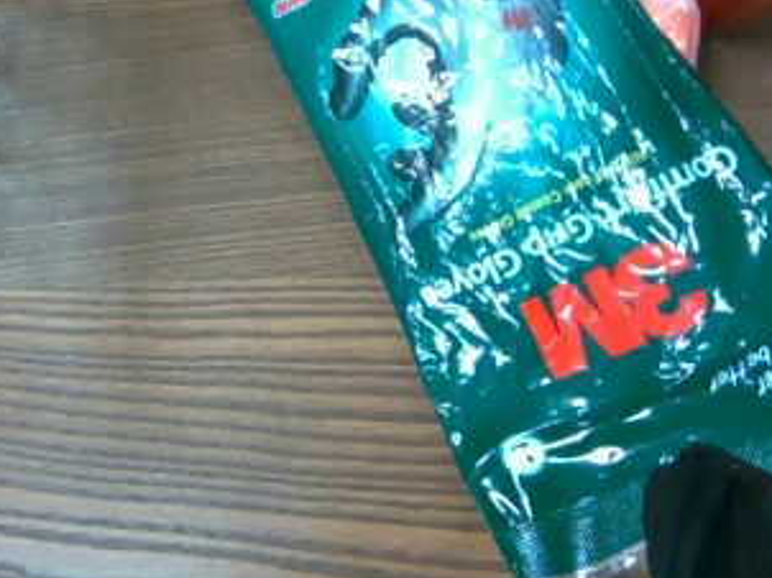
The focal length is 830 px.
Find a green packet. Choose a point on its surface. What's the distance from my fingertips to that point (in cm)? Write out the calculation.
Where the fingertips would meet: at (265, 488), depth ≈ 9.5 cm
Green packet: at (637, 318), depth ≈ 27.2 cm
Forward = object depth - fingertip depth = 27.2 - 9.5 = 17.7 cm
Right of the fingertips ≈ 12.0 cm
Down from the fingertips ≈ 0.7 cm
Distance = √(forward² + right² + down²) = √(17.7² + 12.0² + 0.7²) = 21.4 cm
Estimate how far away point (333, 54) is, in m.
0.319
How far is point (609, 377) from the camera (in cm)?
27.5
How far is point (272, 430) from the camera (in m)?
0.324
